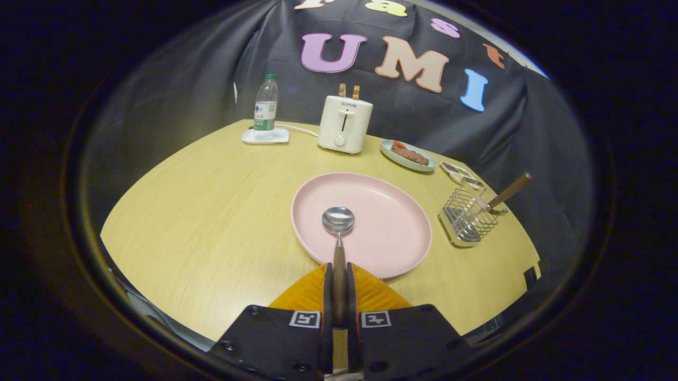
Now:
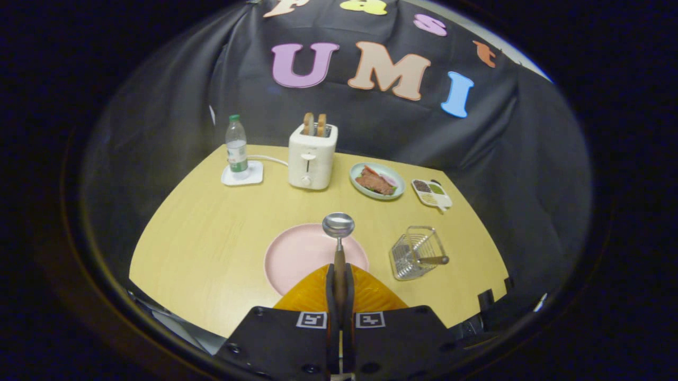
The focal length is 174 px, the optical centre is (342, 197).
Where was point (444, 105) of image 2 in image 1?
[463, 98]
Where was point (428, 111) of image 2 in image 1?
[449, 103]
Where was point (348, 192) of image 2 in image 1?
[380, 161]
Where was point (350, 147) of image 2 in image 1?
[376, 132]
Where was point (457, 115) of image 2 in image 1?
[476, 108]
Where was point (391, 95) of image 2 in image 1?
[414, 85]
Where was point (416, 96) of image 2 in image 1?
[438, 88]
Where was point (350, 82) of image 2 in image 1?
[377, 70]
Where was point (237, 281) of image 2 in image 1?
[239, 236]
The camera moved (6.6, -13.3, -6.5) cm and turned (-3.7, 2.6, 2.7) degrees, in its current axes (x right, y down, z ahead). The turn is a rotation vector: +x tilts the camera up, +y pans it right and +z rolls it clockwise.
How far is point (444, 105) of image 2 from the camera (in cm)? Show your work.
Same point in image 1: (463, 98)
Lens distortion: too large to triangulate
Depth ≈ 64.6 cm
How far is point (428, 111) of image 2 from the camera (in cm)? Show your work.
Same point in image 1: (449, 103)
Lens distortion: too large to triangulate
Depth ≈ 68.2 cm
